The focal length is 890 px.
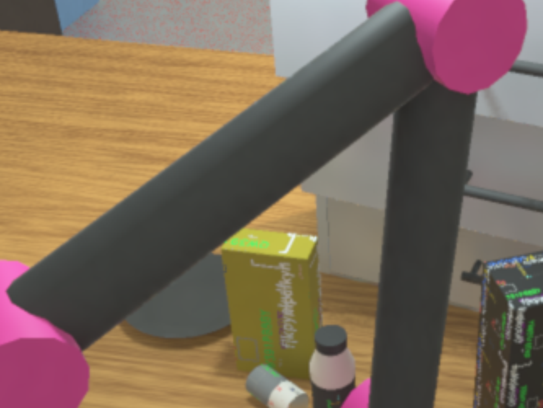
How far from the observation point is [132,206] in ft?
1.73

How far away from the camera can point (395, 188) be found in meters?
0.61

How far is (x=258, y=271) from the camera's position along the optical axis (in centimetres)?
89.4

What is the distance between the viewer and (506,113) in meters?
0.76

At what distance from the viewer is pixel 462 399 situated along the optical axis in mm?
913
